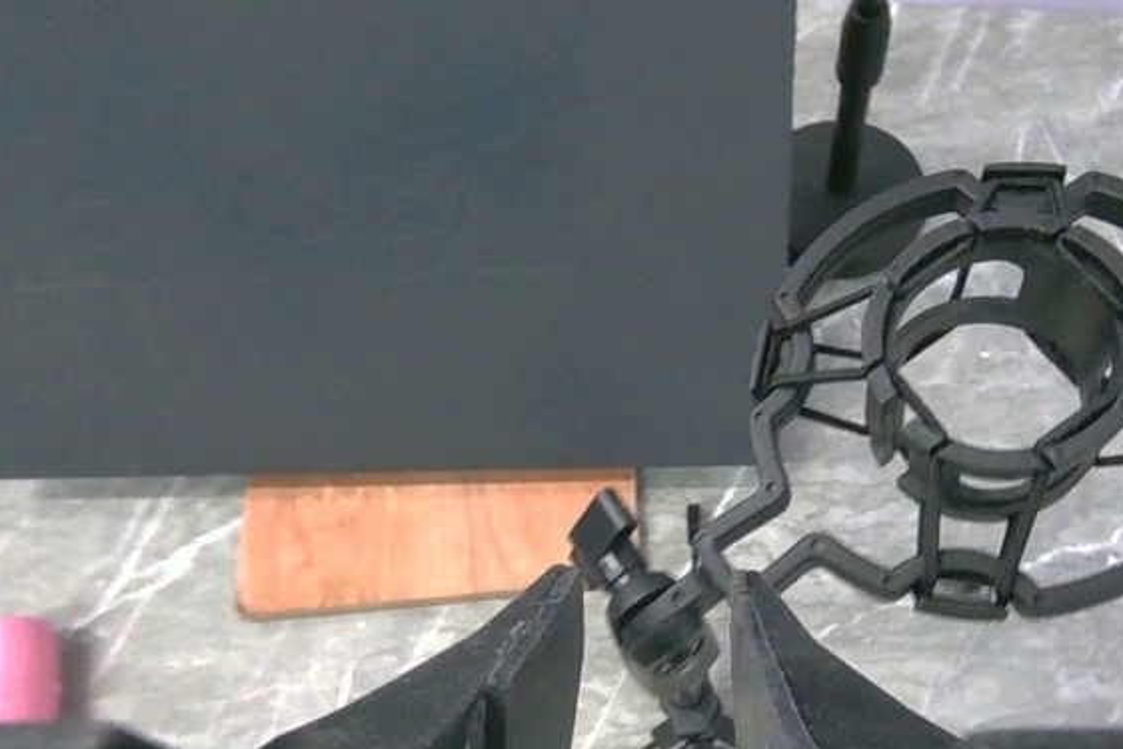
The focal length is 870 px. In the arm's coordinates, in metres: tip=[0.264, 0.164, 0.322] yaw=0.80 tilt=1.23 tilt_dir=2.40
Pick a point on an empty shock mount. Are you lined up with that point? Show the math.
Empty shock mount: pixel (1022, 390)
Where the gripper would land if it went straight down: (721, 726)
Offset right in the picture: about 0.175 m
Offset up in the picture: about 0.186 m
Picture right, in the arm's axes = (cos(yaw), sin(yaw)) = (cos(0.80), sin(0.80)) = (0.697, 0.717)
Picture up, in the arm's axes = (-sin(yaw), cos(yaw)) = (-0.717, 0.697)
Move = offset right * picture right + offset up * picture up = 0.175 * (0.697, 0.717) + 0.186 * (-0.717, 0.697) = (-0.011, 0.255) m
Target = tip + move = (0.264, 0.164) + (-0.011, 0.255) = (0.253, 0.419) m
Distance to move = sqrt((-0.011)^2 + 0.255^2) = 0.255 m
Lined up (within 0.02 m)? 0.255 >= 0.02, so no
